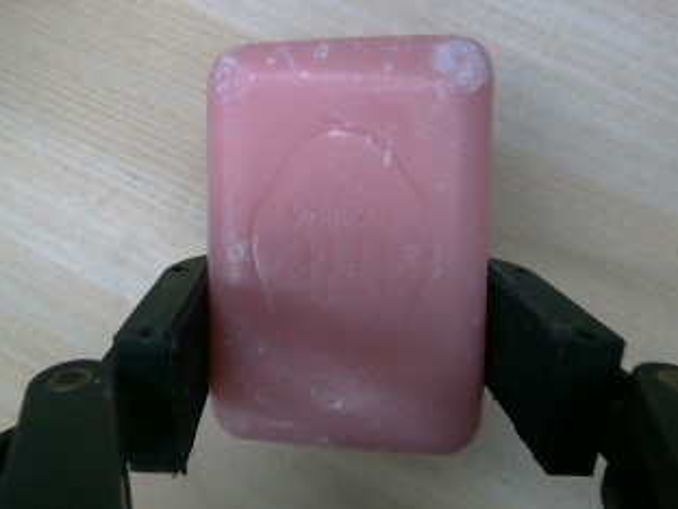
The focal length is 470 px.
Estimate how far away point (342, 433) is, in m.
0.081
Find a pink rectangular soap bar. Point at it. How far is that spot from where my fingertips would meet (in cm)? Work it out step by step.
Where the fingertips would meet: pixel (338, 288), depth ~ 11.2 cm
Pink rectangular soap bar: pixel (350, 118), depth ~ 7.3 cm
Ahead = object depth - fingertip depth = 7.3 - 11.2 = -3.9 cm
Right of the fingertips ~ -0.1 cm
Down from the fingertips ~ -2.9 cm
Total distance = sqrt(ahead**2 + right**2 + down**2) = sqrt((-3.9)**2 + (-0.1)**2 + (-2.9)**2) = 4.9 cm
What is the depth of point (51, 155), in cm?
13.7
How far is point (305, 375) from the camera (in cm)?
8.1
